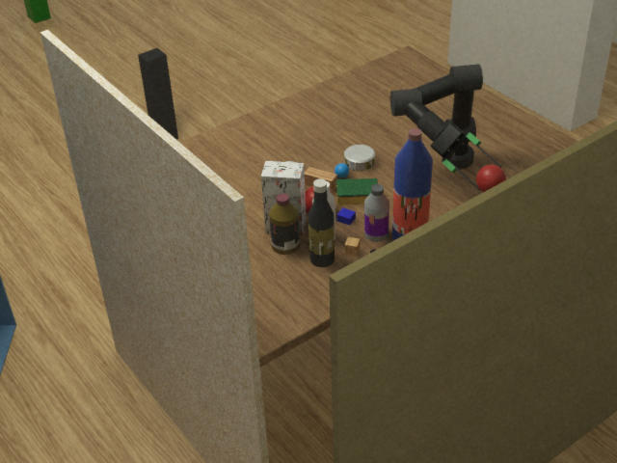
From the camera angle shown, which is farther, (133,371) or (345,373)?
(133,371)

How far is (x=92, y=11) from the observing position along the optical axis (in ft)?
15.763

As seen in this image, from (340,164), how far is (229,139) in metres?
0.369

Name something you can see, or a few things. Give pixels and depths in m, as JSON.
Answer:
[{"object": "box", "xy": [286, 184], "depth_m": 2.234}, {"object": "bottle", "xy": [284, 226], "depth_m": 2.222}]

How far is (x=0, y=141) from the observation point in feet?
12.820

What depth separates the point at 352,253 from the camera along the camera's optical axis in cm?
226.6

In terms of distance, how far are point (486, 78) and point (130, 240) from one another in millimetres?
2261

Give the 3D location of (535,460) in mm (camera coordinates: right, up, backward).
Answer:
(615, -620, -2525)

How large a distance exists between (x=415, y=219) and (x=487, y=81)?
2.058 metres

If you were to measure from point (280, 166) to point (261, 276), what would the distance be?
269 millimetres

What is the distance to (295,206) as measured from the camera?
7.460ft

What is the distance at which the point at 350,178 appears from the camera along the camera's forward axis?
2.509 m

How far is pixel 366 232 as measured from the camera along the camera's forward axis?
2.304m

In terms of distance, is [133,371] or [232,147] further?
[133,371]

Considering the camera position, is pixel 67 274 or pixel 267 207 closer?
pixel 267 207

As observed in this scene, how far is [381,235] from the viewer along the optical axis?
2295mm

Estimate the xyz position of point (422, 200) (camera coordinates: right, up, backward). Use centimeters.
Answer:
(26.9, 7.4, -219.6)

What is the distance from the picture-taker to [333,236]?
220.0 centimetres
